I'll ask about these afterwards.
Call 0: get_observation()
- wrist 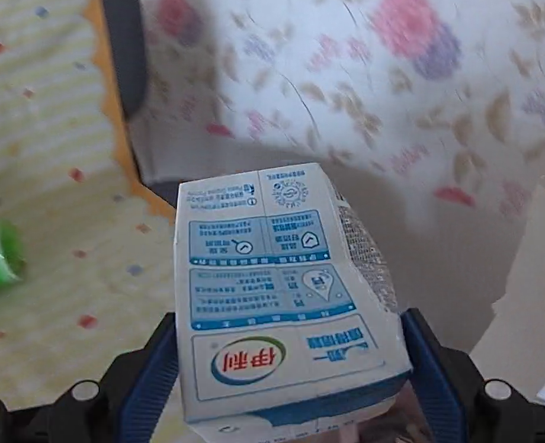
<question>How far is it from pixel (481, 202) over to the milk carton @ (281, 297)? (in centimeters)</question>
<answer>~54.6cm</answer>
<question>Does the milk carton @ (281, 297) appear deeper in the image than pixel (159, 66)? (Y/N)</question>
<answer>N</answer>
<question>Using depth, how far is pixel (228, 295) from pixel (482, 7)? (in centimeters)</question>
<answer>~52.7cm</answer>
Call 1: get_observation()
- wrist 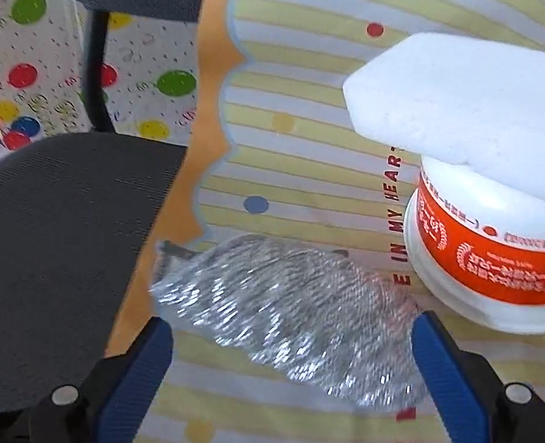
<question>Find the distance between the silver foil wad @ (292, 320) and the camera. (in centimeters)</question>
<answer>~13.9cm</answer>
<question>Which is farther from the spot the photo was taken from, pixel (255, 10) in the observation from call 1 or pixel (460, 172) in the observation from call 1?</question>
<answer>Pixel (255, 10) in the observation from call 1</answer>
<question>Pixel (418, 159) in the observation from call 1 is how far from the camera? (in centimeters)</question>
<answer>~24.1cm</answer>
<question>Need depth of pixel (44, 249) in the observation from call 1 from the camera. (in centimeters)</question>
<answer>~17.8cm</answer>
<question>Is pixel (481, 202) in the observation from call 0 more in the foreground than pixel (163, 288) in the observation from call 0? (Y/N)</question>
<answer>N</answer>
